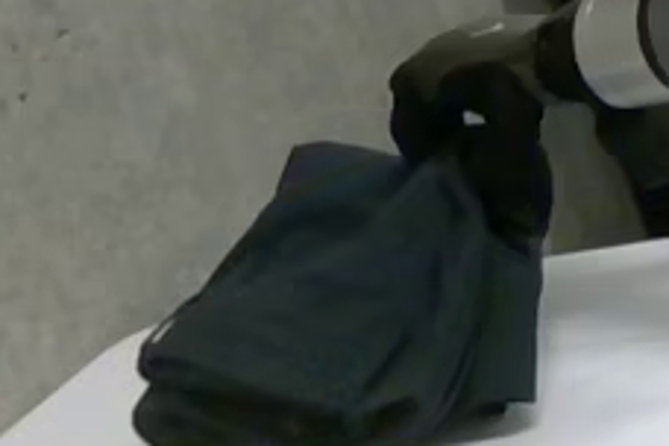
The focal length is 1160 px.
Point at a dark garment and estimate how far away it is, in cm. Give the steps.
Location: (365, 321)
Edges: (191, 301), (534, 317)
Apparent size = √((534 − 191)² + (317 − 301)²) = 343 px
Actual size ≈ 18.8 cm
Distance from the camera = focal length × actual size ÷ apparent size = 1160 × 18.8 ÷ 343 = 63.6 cm
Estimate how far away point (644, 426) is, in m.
0.520
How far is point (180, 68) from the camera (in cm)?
107.0
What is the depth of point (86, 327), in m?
0.911
